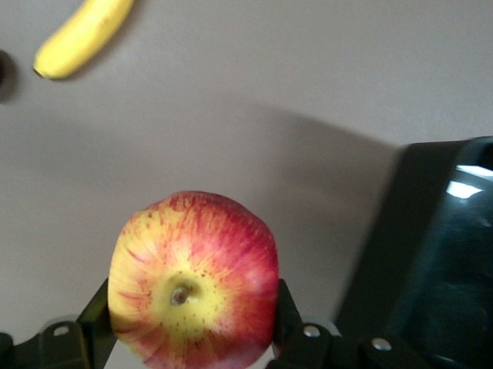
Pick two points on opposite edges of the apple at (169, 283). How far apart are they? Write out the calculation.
True size ≈ 6.2 cm
Edges: (109, 276), (277, 297)
Apparent size = √((277 - 109)² + (297 - 276)²) = 169 px
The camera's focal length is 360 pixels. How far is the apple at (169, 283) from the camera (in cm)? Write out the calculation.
Distance from the camera = focal length · true size / apparent size = 360 · 6.2 / 169 = 13.2 cm
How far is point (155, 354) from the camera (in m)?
0.128
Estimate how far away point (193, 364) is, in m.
0.127
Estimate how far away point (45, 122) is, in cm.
43.6
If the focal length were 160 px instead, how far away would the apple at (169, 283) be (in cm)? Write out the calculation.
Distance from the camera = focal length · true size / apparent size = 160 · 6.2 / 169 = 5.9 cm
